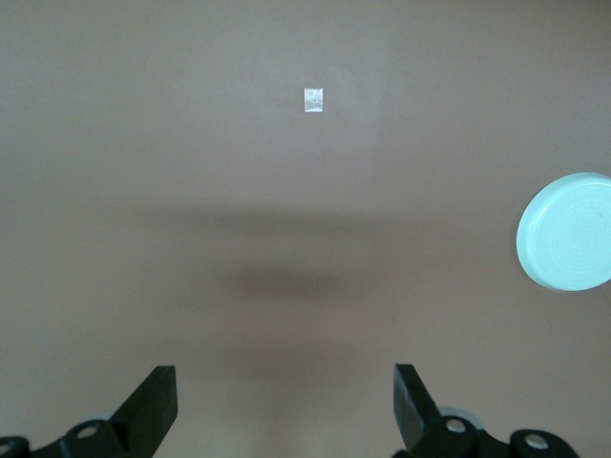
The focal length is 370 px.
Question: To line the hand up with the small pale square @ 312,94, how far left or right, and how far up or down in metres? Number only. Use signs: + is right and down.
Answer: 0.015, -0.214

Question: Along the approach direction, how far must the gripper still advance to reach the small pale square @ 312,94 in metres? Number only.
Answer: 0.338

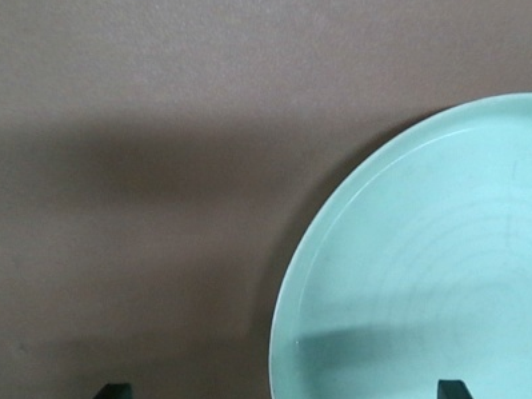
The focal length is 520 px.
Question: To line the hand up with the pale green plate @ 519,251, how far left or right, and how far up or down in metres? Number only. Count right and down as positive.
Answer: 0.089, -0.038

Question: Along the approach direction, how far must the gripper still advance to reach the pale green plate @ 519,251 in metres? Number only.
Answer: 0.041

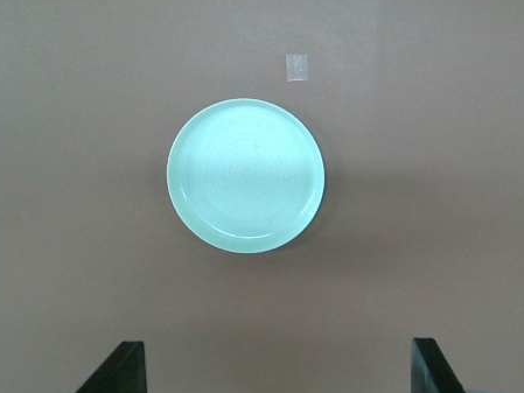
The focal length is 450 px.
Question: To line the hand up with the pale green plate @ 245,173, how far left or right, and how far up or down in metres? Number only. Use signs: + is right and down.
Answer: -0.064, -0.036

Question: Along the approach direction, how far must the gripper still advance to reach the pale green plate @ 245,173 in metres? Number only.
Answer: 0.381

